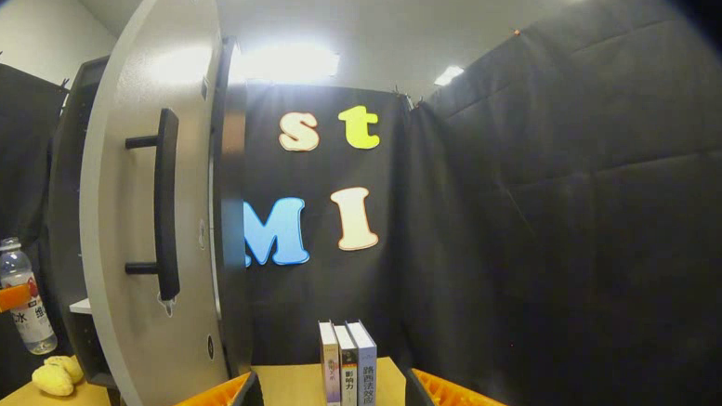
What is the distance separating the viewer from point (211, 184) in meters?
0.485

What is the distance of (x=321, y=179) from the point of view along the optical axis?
129.2 cm

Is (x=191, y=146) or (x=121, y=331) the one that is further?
(x=191, y=146)

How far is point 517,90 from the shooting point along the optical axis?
82.0 cm

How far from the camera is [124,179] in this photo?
0.164 metres

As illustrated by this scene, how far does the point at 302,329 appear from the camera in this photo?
106.8cm

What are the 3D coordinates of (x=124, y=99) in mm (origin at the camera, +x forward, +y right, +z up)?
(153, -163, 93)

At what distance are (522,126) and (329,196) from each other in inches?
32.58

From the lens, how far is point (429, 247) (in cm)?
115.9

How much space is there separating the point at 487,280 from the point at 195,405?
0.966 metres

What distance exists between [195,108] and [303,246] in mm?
887

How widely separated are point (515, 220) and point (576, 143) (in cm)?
33.2

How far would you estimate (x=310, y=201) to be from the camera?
1248mm

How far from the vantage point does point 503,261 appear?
0.847 meters

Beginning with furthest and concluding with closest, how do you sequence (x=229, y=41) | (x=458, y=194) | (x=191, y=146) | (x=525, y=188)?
1. (x=458, y=194)
2. (x=525, y=188)
3. (x=229, y=41)
4. (x=191, y=146)

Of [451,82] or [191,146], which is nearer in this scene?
[191,146]

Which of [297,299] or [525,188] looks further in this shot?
[297,299]

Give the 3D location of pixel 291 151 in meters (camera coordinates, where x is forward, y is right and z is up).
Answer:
(1.296, -0.305, 0.264)

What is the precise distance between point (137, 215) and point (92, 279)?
7.7 centimetres

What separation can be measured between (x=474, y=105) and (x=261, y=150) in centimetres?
90.8

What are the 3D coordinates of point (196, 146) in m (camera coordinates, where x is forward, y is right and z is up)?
(0.394, -0.242, 0.105)

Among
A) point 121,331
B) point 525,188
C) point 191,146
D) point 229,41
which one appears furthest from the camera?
point 525,188

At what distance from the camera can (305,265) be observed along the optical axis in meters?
1.155
